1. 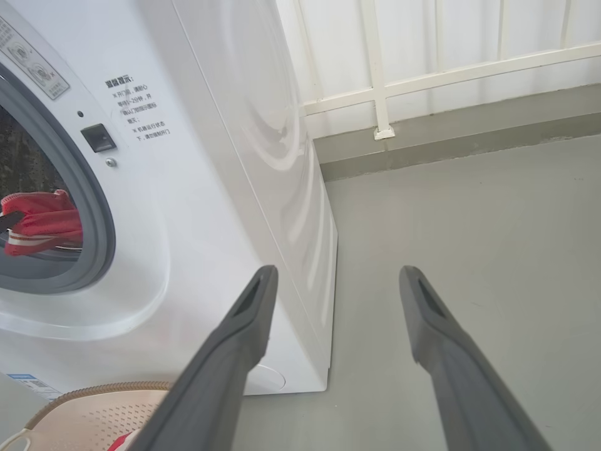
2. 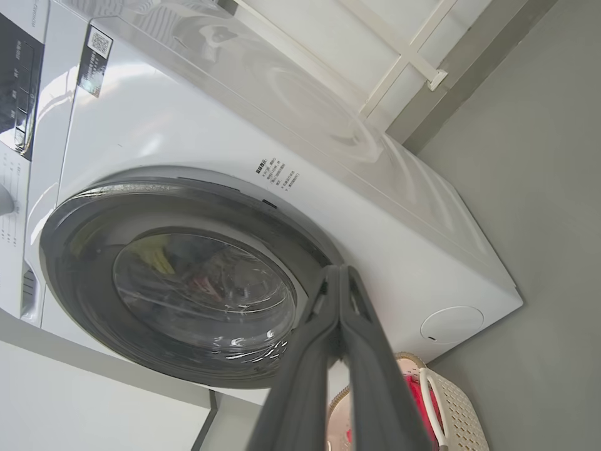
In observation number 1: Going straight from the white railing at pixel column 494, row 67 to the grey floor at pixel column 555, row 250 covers 57.0 cm.
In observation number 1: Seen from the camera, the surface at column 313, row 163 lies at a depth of 58.9 cm.
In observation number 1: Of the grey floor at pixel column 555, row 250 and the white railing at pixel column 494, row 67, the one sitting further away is the white railing.
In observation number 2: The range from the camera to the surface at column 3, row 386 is 132.7 cm.
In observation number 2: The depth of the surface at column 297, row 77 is 52.7 cm.
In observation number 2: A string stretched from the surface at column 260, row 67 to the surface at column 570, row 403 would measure 61.5 cm.
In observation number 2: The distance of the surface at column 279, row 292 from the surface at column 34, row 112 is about 37.5 cm.
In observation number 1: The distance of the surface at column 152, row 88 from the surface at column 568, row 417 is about 56.3 cm.
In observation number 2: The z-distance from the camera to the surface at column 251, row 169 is 35.2 cm.
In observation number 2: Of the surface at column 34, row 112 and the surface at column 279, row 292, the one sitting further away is the surface at column 279, row 292.
